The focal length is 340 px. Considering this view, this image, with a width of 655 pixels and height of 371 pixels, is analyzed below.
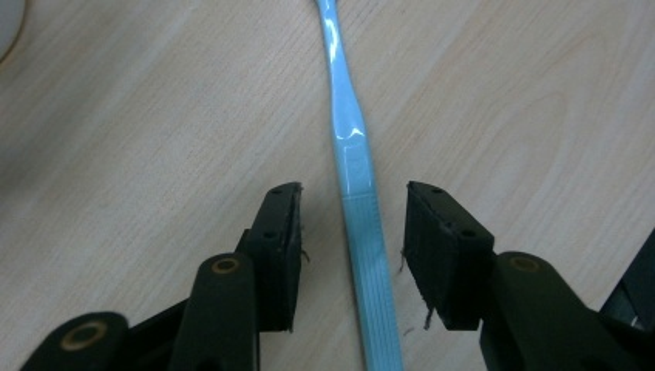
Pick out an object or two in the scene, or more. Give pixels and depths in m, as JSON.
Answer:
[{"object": "toothbrush handle", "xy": [356, 186], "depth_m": 0.118}]

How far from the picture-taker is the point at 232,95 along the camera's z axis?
0.119 m

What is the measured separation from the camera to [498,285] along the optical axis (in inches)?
2.54

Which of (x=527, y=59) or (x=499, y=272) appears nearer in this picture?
(x=499, y=272)

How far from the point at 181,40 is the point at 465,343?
0.497 ft

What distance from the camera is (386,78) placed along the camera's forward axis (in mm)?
124

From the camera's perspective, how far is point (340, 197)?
122mm

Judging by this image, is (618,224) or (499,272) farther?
(618,224)

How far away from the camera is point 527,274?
0.212 ft

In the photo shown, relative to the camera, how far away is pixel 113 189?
0.115 metres

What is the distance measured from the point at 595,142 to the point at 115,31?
0.184m

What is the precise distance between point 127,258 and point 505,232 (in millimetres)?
138

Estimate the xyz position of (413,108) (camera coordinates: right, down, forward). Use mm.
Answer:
(32, -29, 125)

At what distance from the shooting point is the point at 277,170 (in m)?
0.120

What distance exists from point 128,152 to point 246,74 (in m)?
0.049

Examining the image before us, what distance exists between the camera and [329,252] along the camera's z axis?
121mm

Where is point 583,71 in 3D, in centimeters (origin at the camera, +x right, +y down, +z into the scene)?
(10.1, -4.5, 13.2)
